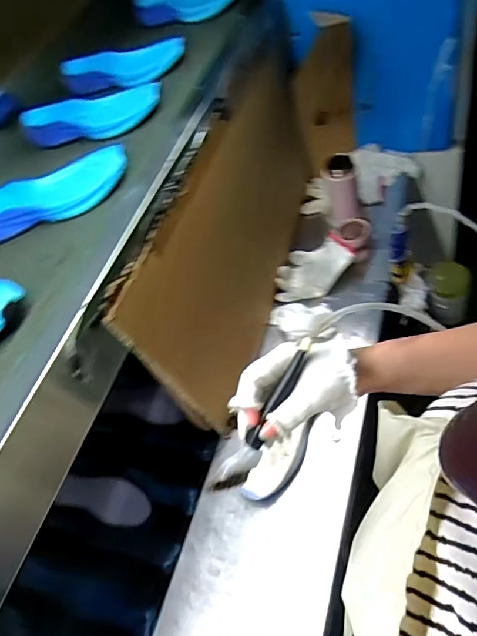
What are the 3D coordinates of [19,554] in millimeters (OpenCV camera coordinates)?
(-349, 375, 711)

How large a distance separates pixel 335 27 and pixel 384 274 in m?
0.48

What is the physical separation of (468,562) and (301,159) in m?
0.97

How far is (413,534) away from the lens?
26.6 cm

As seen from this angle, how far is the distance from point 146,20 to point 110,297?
0.74m

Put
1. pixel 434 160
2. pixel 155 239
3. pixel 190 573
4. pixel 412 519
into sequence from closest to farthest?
pixel 412 519 < pixel 155 239 < pixel 190 573 < pixel 434 160

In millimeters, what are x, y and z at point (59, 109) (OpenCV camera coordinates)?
(-294, -342, 733)

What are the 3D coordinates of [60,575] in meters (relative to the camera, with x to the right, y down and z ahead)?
(-0.315, 0.456, 0.791)

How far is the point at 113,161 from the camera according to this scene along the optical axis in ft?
1.94

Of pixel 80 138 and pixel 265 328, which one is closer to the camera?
pixel 80 138

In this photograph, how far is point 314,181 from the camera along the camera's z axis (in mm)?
1138

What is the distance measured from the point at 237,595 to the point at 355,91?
40.73 inches

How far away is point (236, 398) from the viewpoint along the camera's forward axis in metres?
0.40

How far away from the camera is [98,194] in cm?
58.1

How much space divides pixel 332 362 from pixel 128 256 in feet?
0.91

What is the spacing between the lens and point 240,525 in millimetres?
704

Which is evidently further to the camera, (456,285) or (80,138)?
(456,285)

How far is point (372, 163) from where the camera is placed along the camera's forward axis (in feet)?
3.58

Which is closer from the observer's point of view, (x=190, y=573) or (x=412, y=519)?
(x=412, y=519)

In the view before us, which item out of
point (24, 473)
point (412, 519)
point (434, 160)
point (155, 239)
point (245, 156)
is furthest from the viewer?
point (434, 160)

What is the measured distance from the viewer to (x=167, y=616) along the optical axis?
2.204ft

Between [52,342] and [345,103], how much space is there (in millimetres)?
904

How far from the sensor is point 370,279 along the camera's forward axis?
91.7 cm
